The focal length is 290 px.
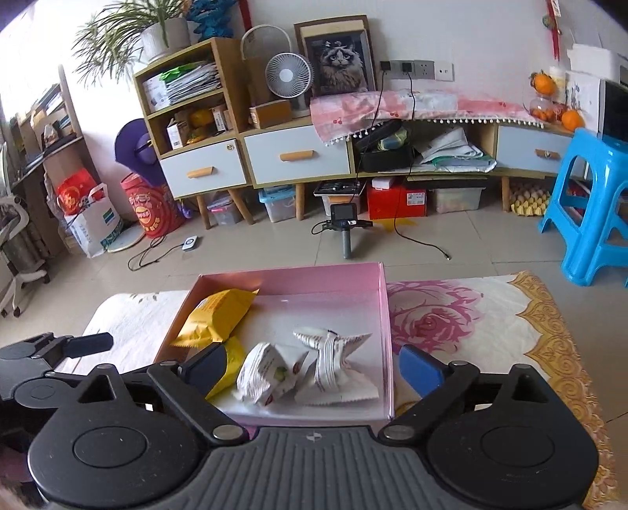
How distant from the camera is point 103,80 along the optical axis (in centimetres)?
96.2

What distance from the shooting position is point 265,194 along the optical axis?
3.766 feet

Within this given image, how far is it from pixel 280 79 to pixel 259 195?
19.06 inches

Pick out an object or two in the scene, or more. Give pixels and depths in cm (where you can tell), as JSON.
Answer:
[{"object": "floral-cloth worktop", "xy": [491, 314], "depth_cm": 30.7}, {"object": "shallow pink cardboard box", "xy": [383, 315]}, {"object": "open pink box", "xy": [387, 334], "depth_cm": 26.6}]

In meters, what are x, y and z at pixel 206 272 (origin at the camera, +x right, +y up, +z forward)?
(-0.408, 0.019, 1.040)

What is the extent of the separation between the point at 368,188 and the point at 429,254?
343 millimetres

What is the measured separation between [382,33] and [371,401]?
124.3 cm

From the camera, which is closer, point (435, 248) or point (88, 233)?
point (435, 248)

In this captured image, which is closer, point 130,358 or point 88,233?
point 130,358

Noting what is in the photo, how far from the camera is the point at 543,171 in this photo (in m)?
0.82

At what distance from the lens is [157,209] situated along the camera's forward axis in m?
1.26

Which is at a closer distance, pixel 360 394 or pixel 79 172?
pixel 360 394

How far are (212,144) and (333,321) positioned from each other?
0.92 meters

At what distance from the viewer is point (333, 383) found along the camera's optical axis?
24.4 cm

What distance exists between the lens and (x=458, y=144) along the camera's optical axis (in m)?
0.89

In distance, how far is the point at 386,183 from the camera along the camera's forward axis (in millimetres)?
1018

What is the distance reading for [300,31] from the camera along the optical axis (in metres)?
0.84

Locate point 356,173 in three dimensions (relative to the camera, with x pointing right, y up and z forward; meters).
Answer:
(0.148, 0.374, 0.998)
